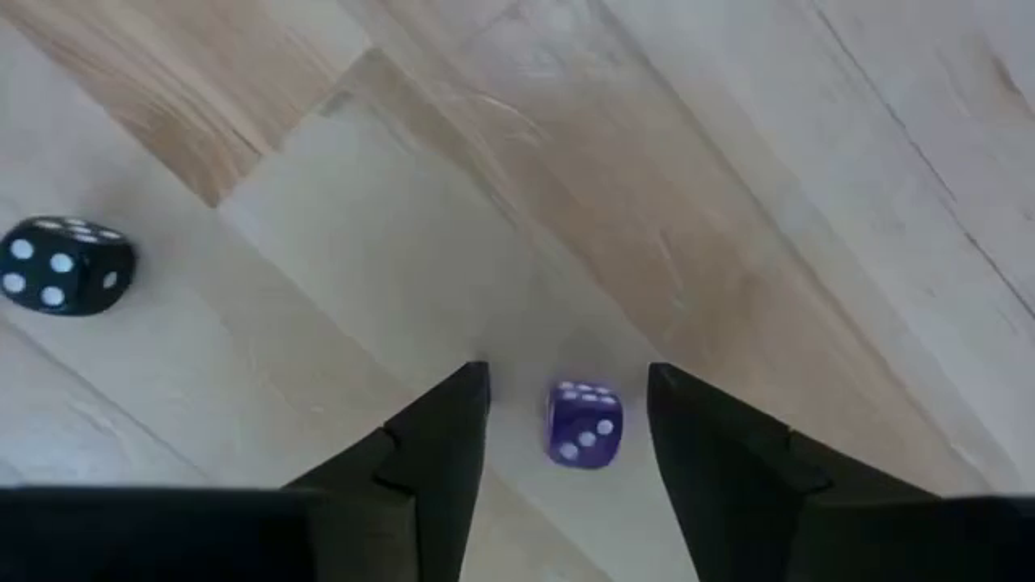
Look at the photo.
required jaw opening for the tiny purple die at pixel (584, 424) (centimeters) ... 1.5
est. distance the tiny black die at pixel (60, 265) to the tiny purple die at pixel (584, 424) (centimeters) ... 9.5
